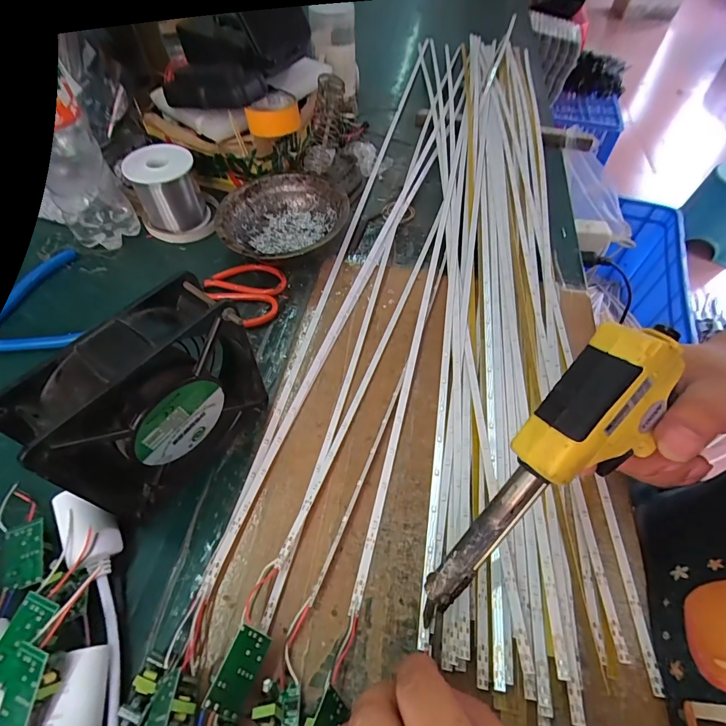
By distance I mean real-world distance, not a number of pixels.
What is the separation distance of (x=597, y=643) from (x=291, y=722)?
17.0cm

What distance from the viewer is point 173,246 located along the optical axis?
42.7 centimetres

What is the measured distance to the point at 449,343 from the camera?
1.125 ft

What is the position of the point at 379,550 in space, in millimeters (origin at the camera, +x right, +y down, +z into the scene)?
(10, 118, 255)

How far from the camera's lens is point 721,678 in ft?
0.603

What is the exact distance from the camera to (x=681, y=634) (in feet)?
0.692

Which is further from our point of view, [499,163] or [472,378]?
[499,163]

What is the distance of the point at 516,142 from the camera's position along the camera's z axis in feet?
1.653

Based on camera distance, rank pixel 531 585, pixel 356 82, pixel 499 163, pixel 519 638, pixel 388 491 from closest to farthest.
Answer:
1. pixel 519 638
2. pixel 531 585
3. pixel 388 491
4. pixel 499 163
5. pixel 356 82

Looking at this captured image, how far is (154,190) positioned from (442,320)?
0.307 metres

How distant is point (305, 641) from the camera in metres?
0.228

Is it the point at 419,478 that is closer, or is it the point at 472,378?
the point at 419,478

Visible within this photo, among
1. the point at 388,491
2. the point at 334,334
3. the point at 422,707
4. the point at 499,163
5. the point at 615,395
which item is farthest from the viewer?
the point at 499,163

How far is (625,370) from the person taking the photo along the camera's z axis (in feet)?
0.600

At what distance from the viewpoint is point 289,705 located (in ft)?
0.677

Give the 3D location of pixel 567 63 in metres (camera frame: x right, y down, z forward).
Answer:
(0.769, -1.128, 1.527)

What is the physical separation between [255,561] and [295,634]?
47 mm

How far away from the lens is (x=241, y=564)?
25.0cm

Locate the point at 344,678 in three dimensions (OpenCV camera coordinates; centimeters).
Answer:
(-1.0, 17.0, 21.9)

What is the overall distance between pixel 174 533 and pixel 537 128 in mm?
616

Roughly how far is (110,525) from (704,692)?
0.322 m

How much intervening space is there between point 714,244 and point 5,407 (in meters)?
2.134
